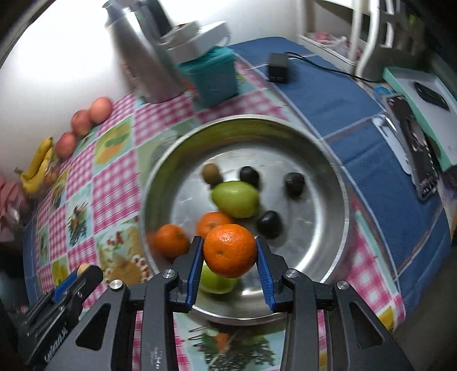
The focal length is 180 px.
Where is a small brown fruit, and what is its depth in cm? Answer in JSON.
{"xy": [211, 173], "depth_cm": 20.0}
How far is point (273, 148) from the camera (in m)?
0.209
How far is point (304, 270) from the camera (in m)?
0.155
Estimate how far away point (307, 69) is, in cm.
26.6
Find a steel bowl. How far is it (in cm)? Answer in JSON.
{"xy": [328, 177], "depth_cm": 16.6}
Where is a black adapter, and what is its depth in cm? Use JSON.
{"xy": [278, 68], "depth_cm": 23.3}
